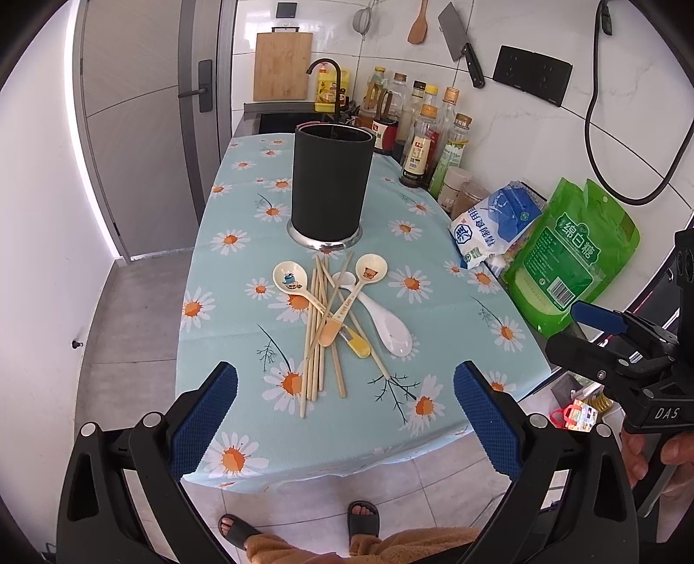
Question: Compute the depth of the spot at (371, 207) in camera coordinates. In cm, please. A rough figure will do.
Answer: The spot at (371, 207) sits about 49 centimeters away.

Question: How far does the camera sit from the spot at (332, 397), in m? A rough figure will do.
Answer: Roughly 0.25 meters from the viewpoint.

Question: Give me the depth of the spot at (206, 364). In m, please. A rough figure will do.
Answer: The spot at (206, 364) sits about 0.25 meters away.

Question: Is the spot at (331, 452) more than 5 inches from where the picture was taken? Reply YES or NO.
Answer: YES

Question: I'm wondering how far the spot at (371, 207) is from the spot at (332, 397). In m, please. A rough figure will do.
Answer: I get 0.36 meters.

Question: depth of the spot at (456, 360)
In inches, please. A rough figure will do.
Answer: Its depth is about 12 inches.

